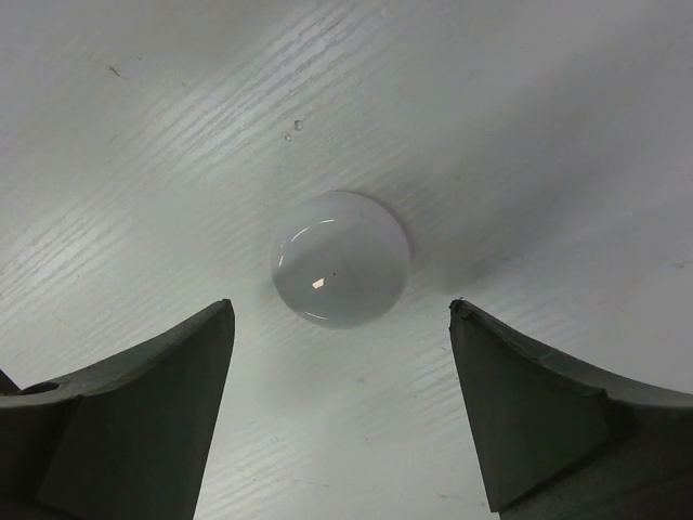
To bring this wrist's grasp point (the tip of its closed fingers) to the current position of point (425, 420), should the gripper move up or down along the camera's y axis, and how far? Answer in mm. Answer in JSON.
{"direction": "down", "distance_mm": 51}

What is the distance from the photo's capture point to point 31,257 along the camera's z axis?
0.177m

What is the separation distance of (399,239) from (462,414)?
0.081 metres

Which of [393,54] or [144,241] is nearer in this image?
[393,54]

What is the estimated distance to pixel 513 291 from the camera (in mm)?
155

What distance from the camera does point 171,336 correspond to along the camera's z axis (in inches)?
4.19

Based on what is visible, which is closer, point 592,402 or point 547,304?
point 592,402

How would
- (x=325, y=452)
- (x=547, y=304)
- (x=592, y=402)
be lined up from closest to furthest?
(x=592, y=402), (x=547, y=304), (x=325, y=452)

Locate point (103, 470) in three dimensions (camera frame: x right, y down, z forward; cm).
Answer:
(-4.0, 3.5, 6.9)

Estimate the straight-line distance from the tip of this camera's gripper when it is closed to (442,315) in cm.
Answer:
4.1

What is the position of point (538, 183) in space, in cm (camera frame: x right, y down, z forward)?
(6.4, -2.6, 14.1)

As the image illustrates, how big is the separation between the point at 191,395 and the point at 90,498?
0.038 metres

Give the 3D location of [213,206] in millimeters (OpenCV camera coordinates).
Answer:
(-50, -21, 158)

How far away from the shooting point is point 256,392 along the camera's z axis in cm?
18.7

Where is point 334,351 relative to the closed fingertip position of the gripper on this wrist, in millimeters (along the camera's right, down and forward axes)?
(-3, 20, 24)

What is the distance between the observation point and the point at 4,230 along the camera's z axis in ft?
0.572

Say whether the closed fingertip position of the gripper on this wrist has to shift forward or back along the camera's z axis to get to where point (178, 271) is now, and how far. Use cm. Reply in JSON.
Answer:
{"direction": "forward", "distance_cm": 2.1}

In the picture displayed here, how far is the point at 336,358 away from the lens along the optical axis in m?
0.175

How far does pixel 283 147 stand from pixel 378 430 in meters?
0.125

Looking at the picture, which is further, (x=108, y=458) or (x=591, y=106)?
(x=591, y=106)

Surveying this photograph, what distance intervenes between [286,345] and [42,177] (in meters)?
0.116

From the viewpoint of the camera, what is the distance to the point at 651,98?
12.7 cm

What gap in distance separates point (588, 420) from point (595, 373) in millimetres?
23

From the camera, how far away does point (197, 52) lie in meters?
0.140

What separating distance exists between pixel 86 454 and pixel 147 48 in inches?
5.14

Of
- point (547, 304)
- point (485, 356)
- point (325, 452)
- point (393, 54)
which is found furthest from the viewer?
point (325, 452)

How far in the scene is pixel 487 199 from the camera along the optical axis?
5.69 inches
